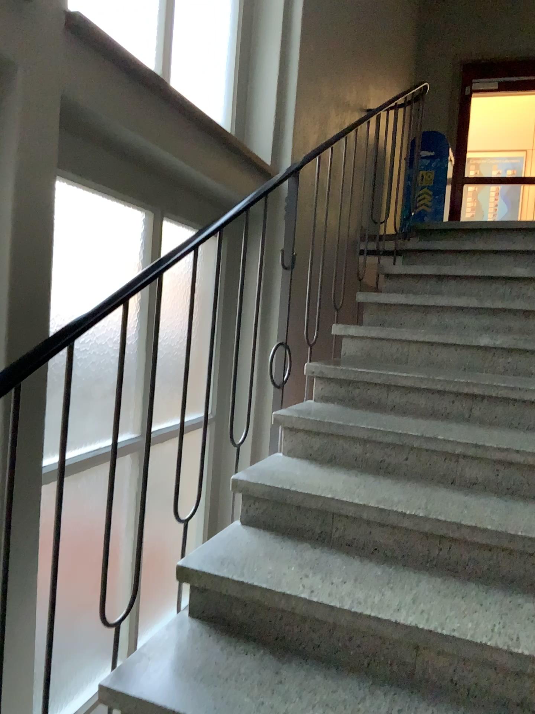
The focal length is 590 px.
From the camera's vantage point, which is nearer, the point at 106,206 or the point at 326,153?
the point at 106,206

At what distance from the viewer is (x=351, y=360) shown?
257 centimetres

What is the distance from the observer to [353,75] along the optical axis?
4.27 m

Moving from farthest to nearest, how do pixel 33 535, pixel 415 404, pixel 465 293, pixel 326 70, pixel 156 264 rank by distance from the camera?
pixel 326 70 > pixel 465 293 > pixel 415 404 > pixel 156 264 > pixel 33 535

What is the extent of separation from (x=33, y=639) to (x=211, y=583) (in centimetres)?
45

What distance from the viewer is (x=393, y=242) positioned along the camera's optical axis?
3350 mm

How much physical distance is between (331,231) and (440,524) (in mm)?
1552

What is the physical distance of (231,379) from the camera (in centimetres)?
197

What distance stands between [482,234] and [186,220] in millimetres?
1895

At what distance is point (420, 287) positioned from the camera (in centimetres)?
302

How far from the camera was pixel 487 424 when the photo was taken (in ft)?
6.95

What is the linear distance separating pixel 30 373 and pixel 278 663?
3.05 ft

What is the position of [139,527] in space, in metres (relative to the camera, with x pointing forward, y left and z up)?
(1.52, 0.33, -0.46)

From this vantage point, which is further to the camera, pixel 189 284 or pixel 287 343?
pixel 287 343

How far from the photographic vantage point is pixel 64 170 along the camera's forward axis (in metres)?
1.59

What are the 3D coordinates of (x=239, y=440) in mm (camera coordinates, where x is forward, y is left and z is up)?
(2018, 91, -312)

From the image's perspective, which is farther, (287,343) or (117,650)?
(287,343)

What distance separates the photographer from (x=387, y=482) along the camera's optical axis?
1.94 meters

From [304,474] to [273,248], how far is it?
1205mm

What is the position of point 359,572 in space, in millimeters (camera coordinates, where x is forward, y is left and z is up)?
(1630, -256, -613)

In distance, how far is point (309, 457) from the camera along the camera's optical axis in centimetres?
212

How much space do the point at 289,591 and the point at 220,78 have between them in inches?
86.3

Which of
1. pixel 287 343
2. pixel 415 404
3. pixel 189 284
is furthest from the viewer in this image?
pixel 287 343
